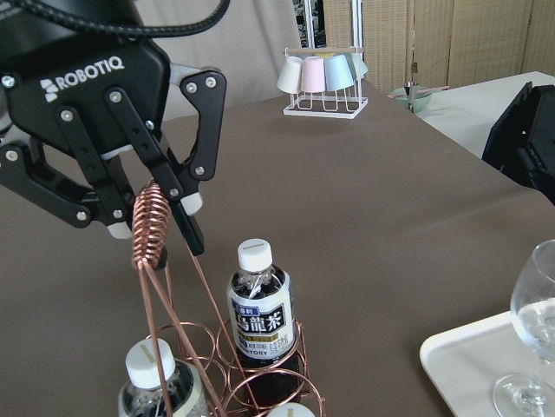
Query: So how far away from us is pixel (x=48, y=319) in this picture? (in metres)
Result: About 0.632 m.
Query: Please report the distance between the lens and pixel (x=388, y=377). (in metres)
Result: About 0.469 m.
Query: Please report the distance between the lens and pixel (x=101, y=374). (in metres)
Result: About 0.528 m.
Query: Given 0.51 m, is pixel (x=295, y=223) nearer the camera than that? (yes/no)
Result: No.
